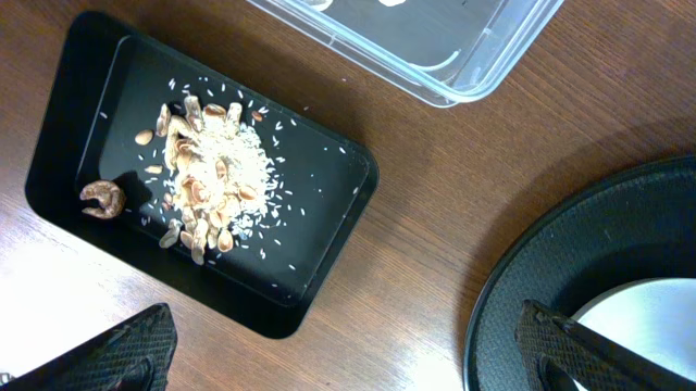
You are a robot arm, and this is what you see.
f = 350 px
[request] how much further does the gripper need to advance to be level with the black tray seen at 120,66
Measure in cm. Answer in JSON.
[reply] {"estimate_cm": 25.6}
[request] Which way and how far, horizontally and vertically, to line the fingers up with the black tray seen at 120,66 (cm)? Answer in JSON. Positive means right and down.
[reply] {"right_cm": -20.2, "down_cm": -4.0}
